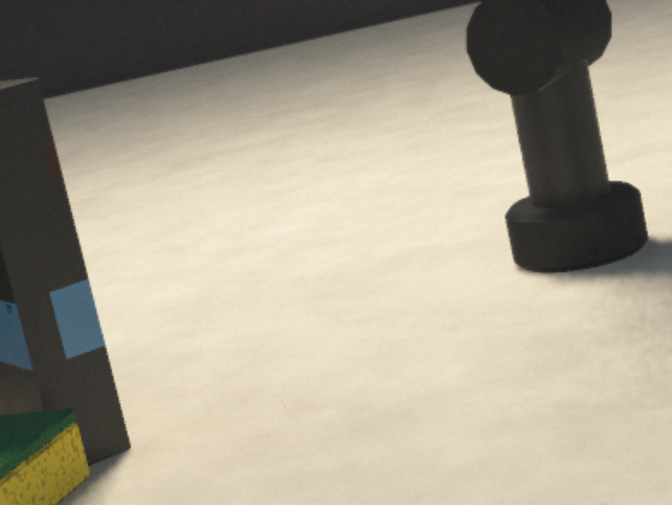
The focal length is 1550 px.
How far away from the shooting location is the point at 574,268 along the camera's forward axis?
0.879 metres

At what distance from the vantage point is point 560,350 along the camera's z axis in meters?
0.743

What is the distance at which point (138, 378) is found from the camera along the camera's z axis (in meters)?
0.853

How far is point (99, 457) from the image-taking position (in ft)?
2.368

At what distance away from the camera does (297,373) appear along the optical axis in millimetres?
798

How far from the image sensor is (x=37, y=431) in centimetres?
67.2

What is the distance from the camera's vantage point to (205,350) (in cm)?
88.1

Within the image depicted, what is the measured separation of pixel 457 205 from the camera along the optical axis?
3.708 ft

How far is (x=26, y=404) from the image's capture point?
72.1 cm
